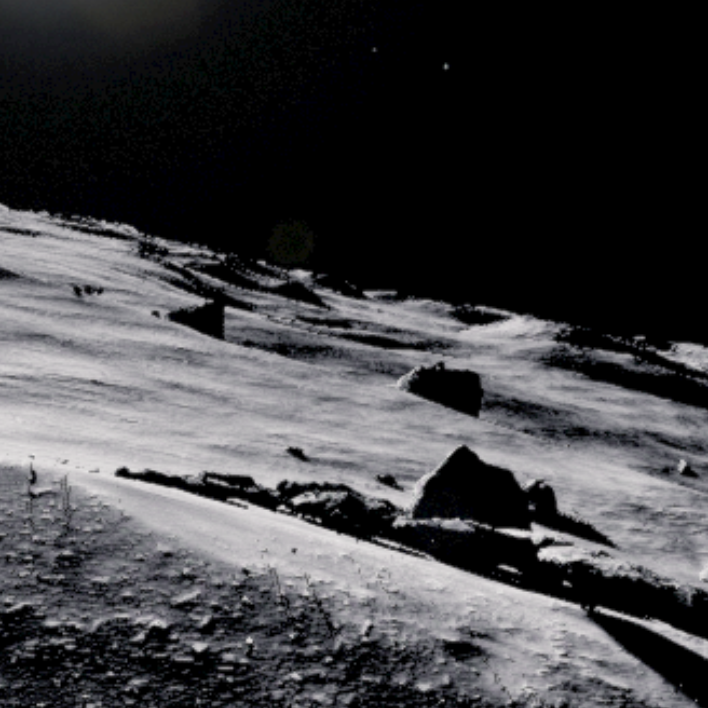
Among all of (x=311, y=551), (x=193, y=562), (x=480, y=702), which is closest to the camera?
(x=480, y=702)

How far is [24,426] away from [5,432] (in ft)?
11.9

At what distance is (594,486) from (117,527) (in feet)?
193

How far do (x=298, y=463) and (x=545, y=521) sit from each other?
1559 centimetres

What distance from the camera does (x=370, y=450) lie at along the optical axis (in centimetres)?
5497

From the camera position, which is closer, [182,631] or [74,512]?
[182,631]

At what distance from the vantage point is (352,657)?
3.99m

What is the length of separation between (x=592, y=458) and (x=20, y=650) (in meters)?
82.0

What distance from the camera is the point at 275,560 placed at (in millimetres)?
4990

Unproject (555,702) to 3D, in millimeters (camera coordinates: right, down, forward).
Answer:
(1177, 2045, 3992)

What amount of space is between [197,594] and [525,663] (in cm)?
217

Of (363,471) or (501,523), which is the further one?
(363,471)

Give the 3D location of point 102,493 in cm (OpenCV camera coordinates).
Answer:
(-193, 108, 529)

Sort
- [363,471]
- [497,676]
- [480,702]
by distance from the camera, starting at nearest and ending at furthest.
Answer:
[480,702]
[497,676]
[363,471]

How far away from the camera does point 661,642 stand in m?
6.19

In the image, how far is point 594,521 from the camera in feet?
151

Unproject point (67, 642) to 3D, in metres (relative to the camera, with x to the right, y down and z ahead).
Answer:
(-1.53, 1.55, 3.67)

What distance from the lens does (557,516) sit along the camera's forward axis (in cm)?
4501

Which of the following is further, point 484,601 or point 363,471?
point 363,471

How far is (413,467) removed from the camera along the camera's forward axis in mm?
51887

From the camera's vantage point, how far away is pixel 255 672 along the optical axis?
12.2ft

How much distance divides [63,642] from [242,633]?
3.17 feet

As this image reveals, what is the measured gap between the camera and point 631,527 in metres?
46.2
